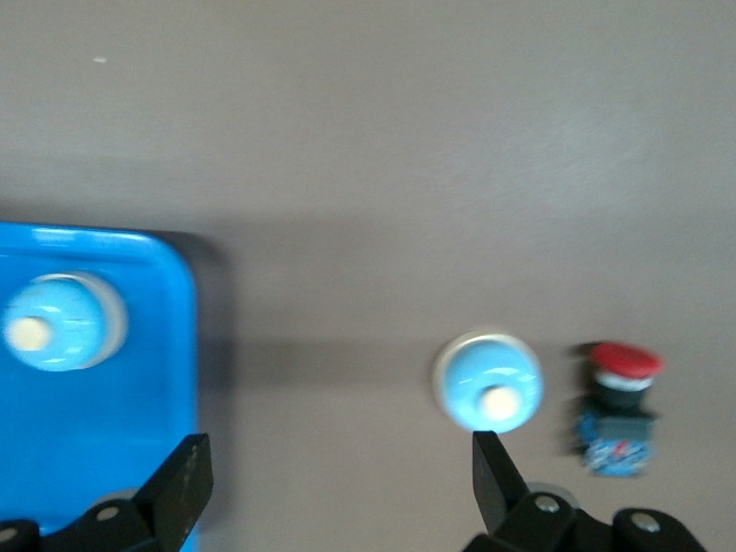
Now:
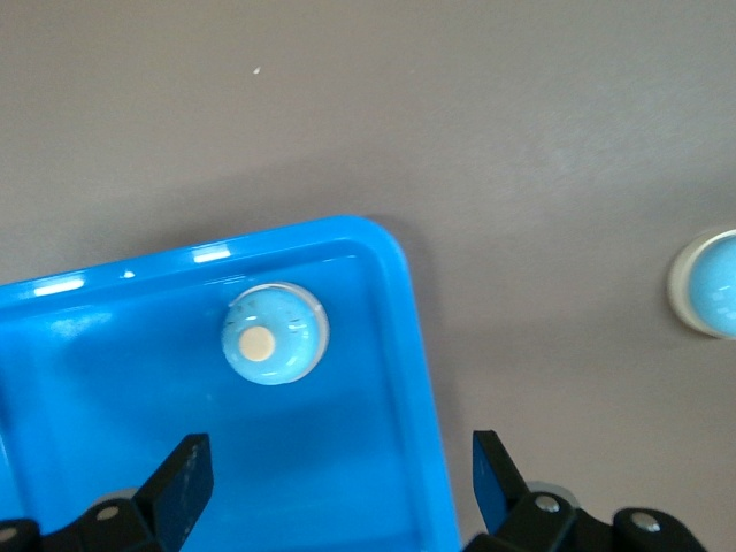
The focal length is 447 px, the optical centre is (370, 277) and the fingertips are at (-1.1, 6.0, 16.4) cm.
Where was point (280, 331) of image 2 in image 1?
[57, 327]
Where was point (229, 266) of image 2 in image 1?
[26, 249]
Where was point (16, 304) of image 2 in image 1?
out of view
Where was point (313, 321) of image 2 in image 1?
[102, 319]
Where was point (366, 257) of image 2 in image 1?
[165, 272]
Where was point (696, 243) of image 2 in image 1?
[468, 334]
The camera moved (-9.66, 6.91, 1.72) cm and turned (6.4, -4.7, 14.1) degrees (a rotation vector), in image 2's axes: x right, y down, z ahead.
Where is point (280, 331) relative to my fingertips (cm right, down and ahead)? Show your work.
Same point in image 1: (57, 327)
Lens distortion: small
Without the rotation = (57, 327) rotated by (-6.4, 4.7, -14.1) degrees = (128, 443)
Parallax in x = 128 - 280 = -152 px
Pixels from centre = 128 - 370 = -242 px
Depth = (focal length * move right - pixels from centre * move ahead) / parallax = (447 * (-9.66) - (-242) * 1.72) / (-152) = (-4318.02 - (-416.24)) / (-152) = -3901.78 / (-152) = 25.7 cm
Right of the camera = (x - centre x) * depth / focal length = (280 - 370) * 25.7 / 447 = -5.2 cm
Down from the camera = (y - centre y) * depth / focal length = (331 - 277) * 25.7 / 447 = 3.1 cm
From the fingertips = (right, down, depth) - fingertips = (-5.2, 3.1, 25.7) - (-1.1, 6.0, 16.4) = (-4.1, -2.9, 9.3) cm
Between the fingers? no
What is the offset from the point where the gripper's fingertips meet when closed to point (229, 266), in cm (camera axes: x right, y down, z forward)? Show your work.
Same point in image 1: (26, 249)
Lens distortion: small
Without the rotation = (26, 249) rotated by (-6.4, 4.7, -14.1) degrees = (87, 375)
Parallax in x = 87 - 229 = -142 px
Pixels from centre = 87 - 370 = -283 px
Depth = (focal length * move right - pixels from centre * move ahead) / parallax = (447 * (-9.66) - (-283) * 1.72) / (-142) = (-4318.02 - (-486.76)) / (-142) = -3831.26 / (-142) = 27.0 cm
Right of the camera = (x - centre x) * depth / focal length = (229 - 370) * 27.0 / 447 = -8.5 cm
Down from the camera = (y - centre y) * depth / focal length = (266 - 277) * 27.0 / 447 = -0.7 cm
From the fingertips = (right, down, depth) - fingertips = (-8.5, -0.7, 27.0) - (-1.1, 6.0, 16.4) = (-7.4, -6.7, 10.6) cm
Between the fingers? no
